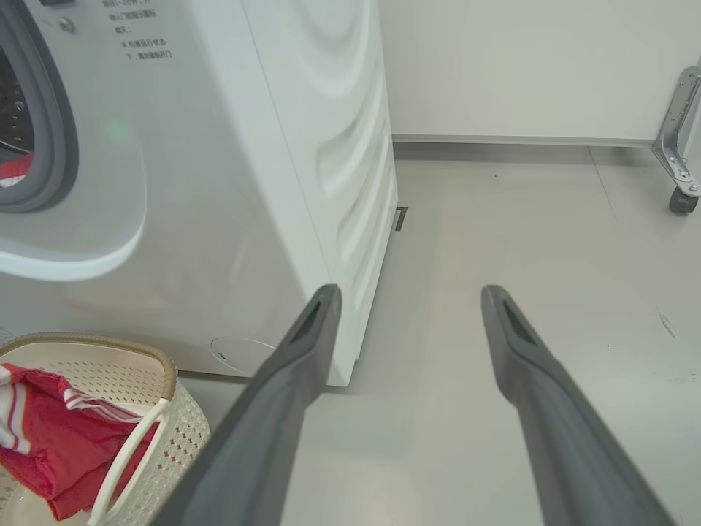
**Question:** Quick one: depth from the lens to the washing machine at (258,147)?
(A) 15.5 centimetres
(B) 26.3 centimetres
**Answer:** (B)

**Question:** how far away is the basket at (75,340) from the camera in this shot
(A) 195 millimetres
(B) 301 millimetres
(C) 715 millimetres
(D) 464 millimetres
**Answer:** (D)

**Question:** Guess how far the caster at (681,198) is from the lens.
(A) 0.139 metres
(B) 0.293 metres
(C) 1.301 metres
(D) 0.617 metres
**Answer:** (D)

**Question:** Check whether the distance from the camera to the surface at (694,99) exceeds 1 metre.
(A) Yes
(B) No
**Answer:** (B)

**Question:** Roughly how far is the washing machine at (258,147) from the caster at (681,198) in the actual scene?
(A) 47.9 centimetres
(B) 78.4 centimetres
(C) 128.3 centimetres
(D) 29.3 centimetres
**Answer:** (B)

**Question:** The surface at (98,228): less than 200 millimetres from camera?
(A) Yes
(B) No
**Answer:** (B)

